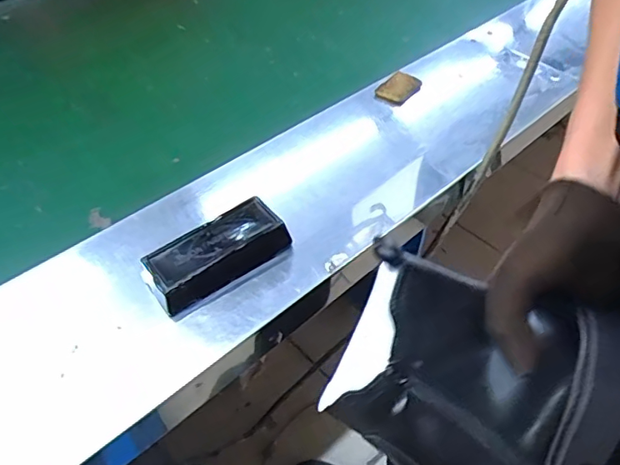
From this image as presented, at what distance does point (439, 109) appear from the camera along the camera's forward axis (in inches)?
30.96

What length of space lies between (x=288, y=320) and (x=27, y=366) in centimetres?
25.3

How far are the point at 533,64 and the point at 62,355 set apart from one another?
0.591 m

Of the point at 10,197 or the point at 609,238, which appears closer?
the point at 609,238

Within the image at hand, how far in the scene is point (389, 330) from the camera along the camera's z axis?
326 millimetres

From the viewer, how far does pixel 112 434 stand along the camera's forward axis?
46.1 centimetres

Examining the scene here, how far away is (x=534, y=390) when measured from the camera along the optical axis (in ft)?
1.070

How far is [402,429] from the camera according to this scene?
0.333 meters

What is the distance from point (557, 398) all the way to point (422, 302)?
10.1 cm

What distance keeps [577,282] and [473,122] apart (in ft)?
1.592

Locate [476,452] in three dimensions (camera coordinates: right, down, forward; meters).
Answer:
(0.105, 0.139, 0.331)

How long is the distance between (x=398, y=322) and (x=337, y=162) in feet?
1.399

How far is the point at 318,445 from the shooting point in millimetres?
1166

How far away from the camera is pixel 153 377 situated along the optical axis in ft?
1.628

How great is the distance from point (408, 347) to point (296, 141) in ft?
1.513

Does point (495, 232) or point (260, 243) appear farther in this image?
point (495, 232)

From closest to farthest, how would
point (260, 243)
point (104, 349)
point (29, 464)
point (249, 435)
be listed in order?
point (29, 464) → point (104, 349) → point (260, 243) → point (249, 435)

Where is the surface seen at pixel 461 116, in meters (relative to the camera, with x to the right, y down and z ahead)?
(0.224, -0.172, 0.775)

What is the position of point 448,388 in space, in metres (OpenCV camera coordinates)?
(0.086, 0.097, 0.325)

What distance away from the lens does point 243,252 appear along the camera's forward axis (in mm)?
561

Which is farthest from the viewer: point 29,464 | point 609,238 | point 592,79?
point 29,464

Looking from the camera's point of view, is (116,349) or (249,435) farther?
(249,435)

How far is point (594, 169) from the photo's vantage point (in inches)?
13.32
